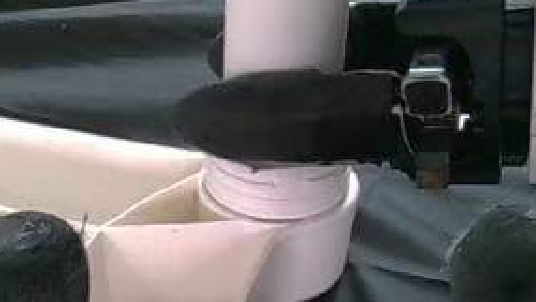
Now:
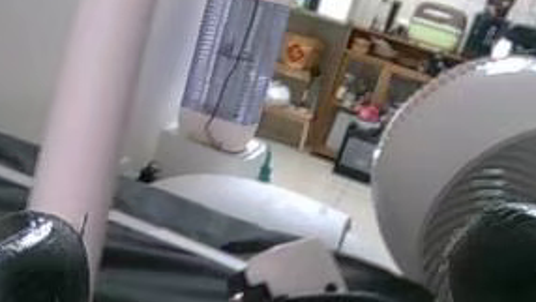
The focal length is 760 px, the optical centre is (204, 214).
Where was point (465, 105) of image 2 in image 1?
out of view
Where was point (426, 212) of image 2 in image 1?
out of view
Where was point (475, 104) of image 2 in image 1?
out of view
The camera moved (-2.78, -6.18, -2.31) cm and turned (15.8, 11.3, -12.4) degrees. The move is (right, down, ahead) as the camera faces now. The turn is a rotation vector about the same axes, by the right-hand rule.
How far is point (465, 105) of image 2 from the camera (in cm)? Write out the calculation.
Same point in image 1: out of view, so can't triangulate
Depth by eye ~ 70.0 cm
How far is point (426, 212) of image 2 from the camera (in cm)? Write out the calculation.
Same point in image 1: out of view, so can't triangulate
Depth by eye ~ 69.6 cm
